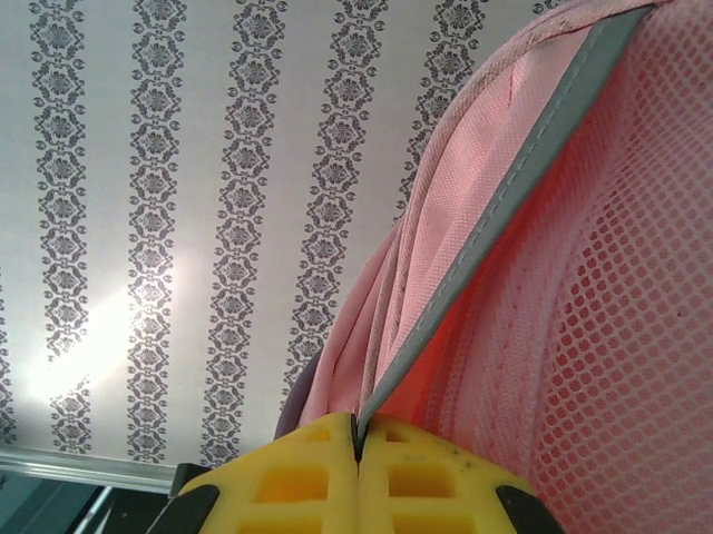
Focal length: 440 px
What depth would a depth sensor at the camera report for the surface at column 150, row 33? Tell me briefly. Roughly 601 millimeters.
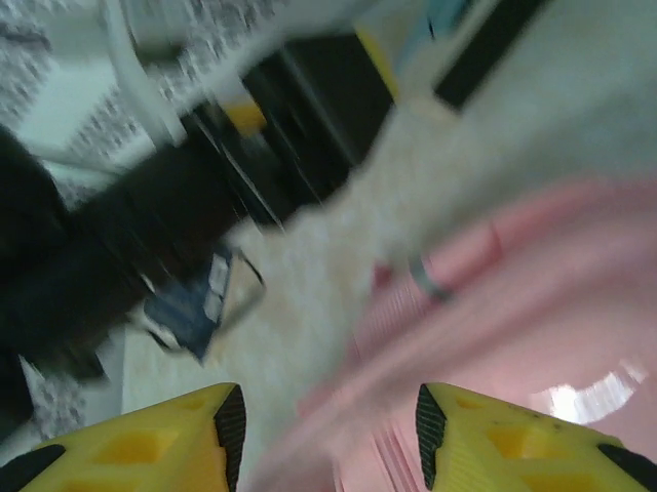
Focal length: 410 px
What depth would a depth sensor at the camera report for the surface at column 499, row 16? Tell me briefly. Roughly 250 millimeters.
